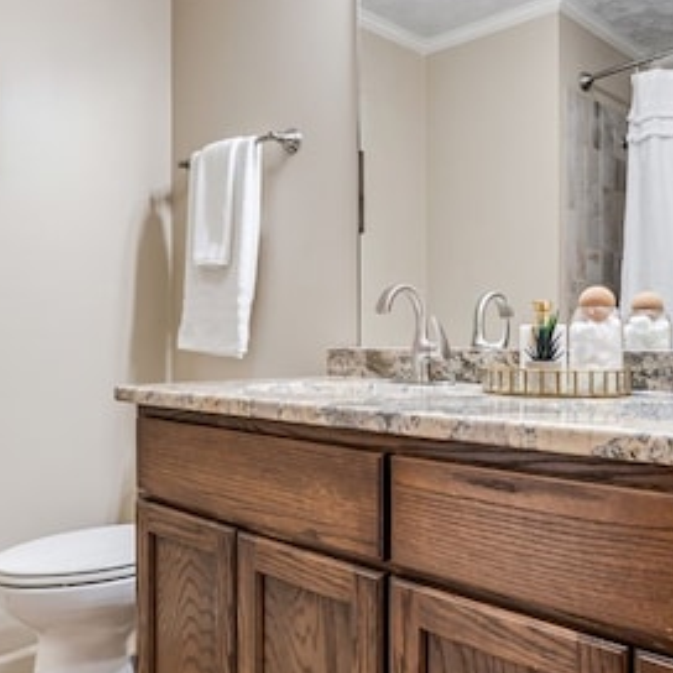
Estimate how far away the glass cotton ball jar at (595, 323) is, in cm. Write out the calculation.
Endpoints: (595, 285), (595, 370)
Physical size ≈ 15.4 cm
Size in the image = 370 − 285 = 85 px
Focal length ≈ 720 px
Distance = focal length × physical size / size in the image = 720 × 15.4 / 85 = 130.4 cm
